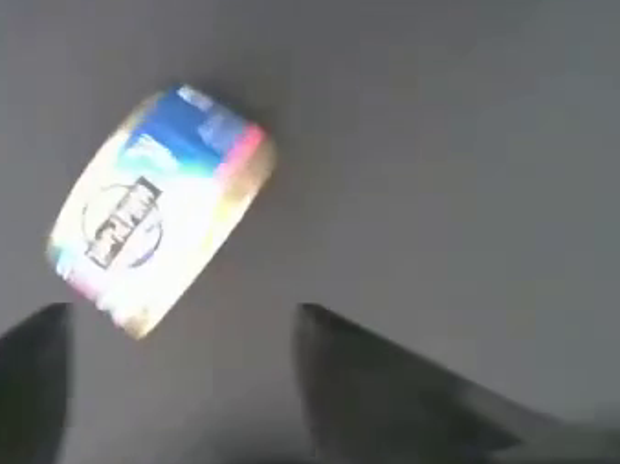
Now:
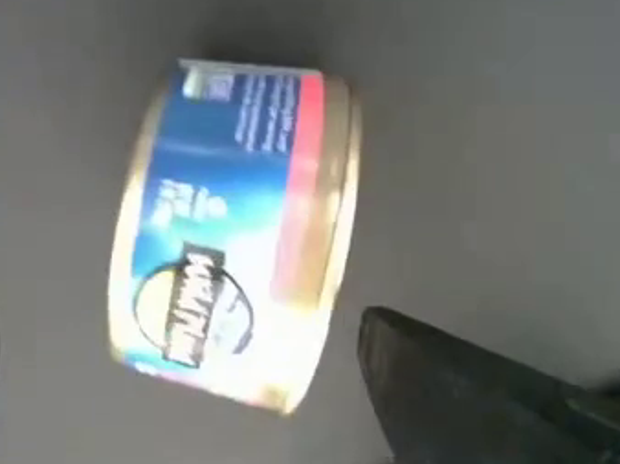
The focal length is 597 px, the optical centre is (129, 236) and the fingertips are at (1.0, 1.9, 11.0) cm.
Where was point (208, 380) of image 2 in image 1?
[104, 286]
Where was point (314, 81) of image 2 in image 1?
[257, 131]
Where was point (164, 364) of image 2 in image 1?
[82, 259]
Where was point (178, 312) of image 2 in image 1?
[114, 220]
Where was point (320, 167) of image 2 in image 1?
[236, 182]
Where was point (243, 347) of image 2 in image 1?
[141, 262]
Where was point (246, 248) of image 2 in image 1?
[178, 195]
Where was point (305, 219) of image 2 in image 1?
[215, 199]
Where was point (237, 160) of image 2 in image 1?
[193, 145]
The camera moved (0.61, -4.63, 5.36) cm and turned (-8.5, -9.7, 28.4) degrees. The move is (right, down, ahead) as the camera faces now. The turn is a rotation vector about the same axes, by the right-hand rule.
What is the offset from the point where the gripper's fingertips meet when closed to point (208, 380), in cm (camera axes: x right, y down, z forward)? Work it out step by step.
Match in image 1: (104, 286)
Lens distortion: small
Corrected for the turn = (104, 286) rotated by (8.5, 9.7, -28.4) degrees = (207, 182)
Shift in y = 182 - 380 = -198 px
Pixels from centre = 182 - 236 = -54 px
Depth = (focal length · move down - pixels from centre · move ahead) / shift = (597 · (-4.63) - (-54) · 5.36) / (-198) = (-2764.11 - (-289.44)) / (-198) = -2474.67 / (-198) = 12.5 cm
Right of the camera = (x - centre x) · depth / focal length = (208 - 129) · 12.5 / 597 = 1.7 cm
Down from the camera = (y - centre y) · depth / focal length = (380 - 236) · 12.5 / 597 = 3.0 cm
Offset = (right, down, depth) - fingertips = (1.7, 3.0, 12.5) - (1.0, 1.9, 11.0) = (0.7, 1.1, 1.5) cm
Between the fingers? maybe
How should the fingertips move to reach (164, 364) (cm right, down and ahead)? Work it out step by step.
Match in image 1: (82, 259)
Lens distortion: small
Corrected for the turn = (82, 259) rotated by (8.5, 9.7, -28.4) degrees = (174, 169)
Shift in y = 169 - 364 = -195 px
Pixels from centre = 169 - 236 = -67 px
Depth = (focal length · move down - pixels from centre · move ahead) / shift = (597 · (-4.63) - (-67) · 5.36) / (-195) = (-2764.11 - (-359.12)) / (-195) = -2404.99 / (-195) = 12.3 cm
Right of the camera = (x - centre x) · depth / focal length = (164 - 129) · 12.3 / 597 = 0.7 cm
Down from the camera = (y - centre y) · depth / focal length = (364 - 236) · 12.3 / 597 = 2.6 cm
Offset = (right, down, depth) - fingertips = (0.7, 2.6, 12.3) - (1.0, 1.9, 11.0) = (-0.3, 0.7, 1.3) cm
Between the fingers? maybe
